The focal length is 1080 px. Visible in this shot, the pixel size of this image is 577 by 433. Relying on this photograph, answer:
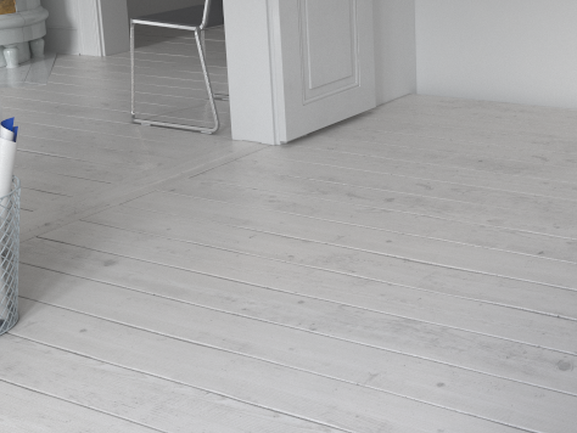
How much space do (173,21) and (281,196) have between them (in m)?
1.30

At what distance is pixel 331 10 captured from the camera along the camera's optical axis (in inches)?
172

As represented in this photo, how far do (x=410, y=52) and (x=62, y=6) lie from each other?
2.52m

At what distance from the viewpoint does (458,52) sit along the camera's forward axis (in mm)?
4973

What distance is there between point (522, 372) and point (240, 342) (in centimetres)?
67

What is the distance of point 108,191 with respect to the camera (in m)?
3.83

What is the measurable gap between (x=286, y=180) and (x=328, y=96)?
73 centimetres

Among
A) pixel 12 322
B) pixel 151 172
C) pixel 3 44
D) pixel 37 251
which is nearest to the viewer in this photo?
pixel 12 322

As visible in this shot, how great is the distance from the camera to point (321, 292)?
286 centimetres

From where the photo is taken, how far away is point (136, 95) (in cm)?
540

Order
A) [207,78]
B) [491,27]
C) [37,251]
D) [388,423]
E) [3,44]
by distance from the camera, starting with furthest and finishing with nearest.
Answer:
[3,44] > [491,27] > [207,78] > [37,251] > [388,423]

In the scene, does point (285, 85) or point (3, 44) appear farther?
point (3, 44)

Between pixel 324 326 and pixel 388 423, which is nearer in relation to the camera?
pixel 388 423

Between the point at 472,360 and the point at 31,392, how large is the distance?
38.0 inches

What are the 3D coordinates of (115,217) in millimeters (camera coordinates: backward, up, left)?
(-3564, 2, 554)

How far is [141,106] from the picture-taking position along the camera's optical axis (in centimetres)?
514

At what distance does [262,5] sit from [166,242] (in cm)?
126

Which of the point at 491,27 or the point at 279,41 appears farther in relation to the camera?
the point at 491,27

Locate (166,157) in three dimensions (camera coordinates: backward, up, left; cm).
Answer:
(-423, 23, 47)

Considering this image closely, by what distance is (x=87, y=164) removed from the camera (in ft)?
13.8

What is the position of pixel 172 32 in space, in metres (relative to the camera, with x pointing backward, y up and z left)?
(-7.33, 1.25, 0.78)

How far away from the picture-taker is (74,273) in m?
3.11

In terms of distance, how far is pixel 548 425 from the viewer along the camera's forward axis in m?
2.14
